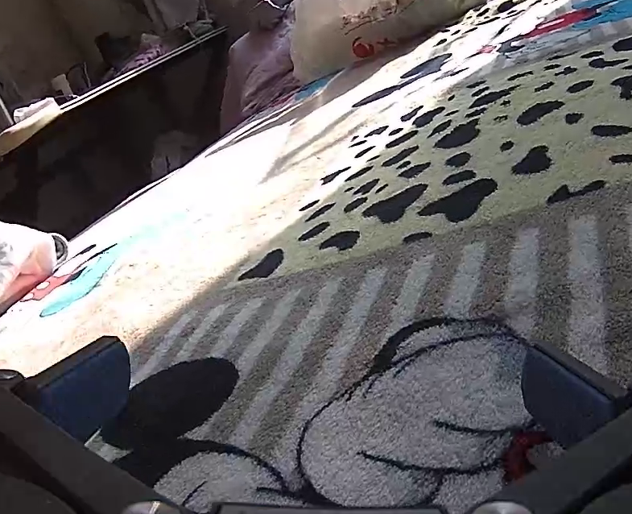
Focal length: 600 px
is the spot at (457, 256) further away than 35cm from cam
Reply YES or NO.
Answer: NO.
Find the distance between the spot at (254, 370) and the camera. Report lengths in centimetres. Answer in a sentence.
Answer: Measured from the camera, the spot at (254, 370) is 24.2cm away.
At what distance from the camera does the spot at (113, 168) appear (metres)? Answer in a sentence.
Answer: From where the picture was taken, the spot at (113, 168) is about 2.074m away.
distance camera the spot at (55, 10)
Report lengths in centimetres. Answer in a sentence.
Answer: From where the picture was taken, the spot at (55, 10) is about 197.1cm away.
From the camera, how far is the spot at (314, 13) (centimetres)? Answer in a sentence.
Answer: Along the camera's viewing axis, the spot at (314, 13) is 103.7cm out.
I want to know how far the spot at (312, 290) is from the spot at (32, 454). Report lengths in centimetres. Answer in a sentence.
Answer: The vector from the spot at (312, 290) to the spot at (32, 454) has a length of 22.2cm.
